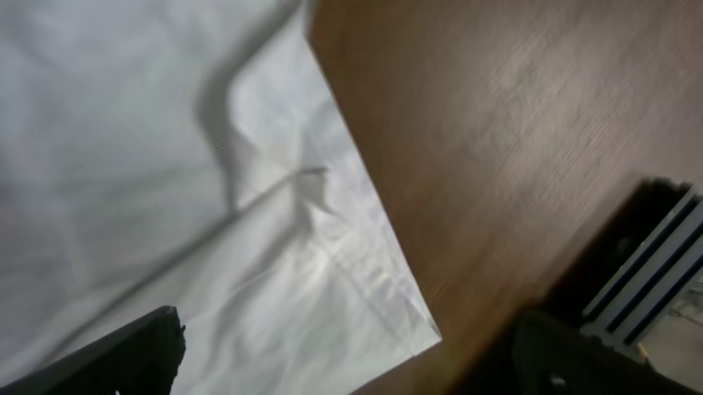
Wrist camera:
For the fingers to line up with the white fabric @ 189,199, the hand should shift 8.5 centimetres left.
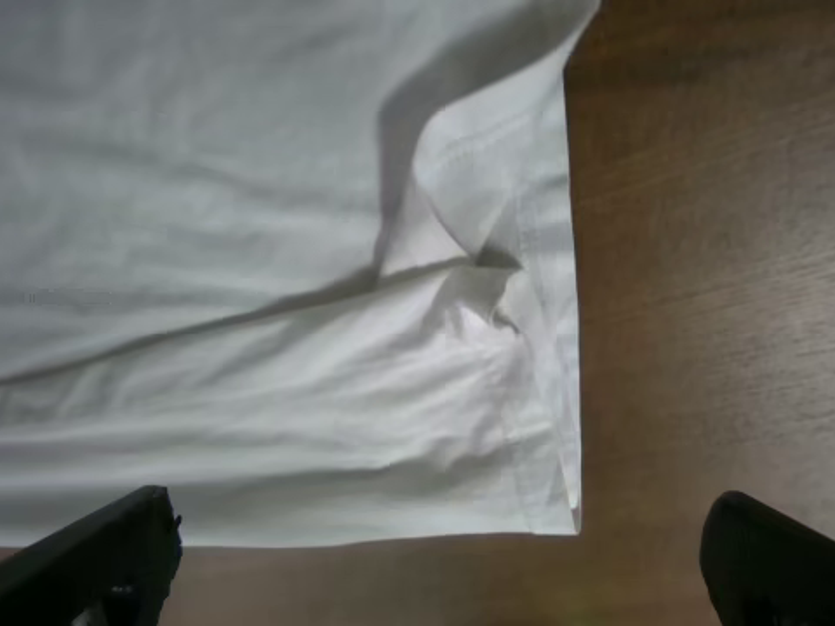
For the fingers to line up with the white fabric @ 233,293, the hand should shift 8.8 centimetres left.
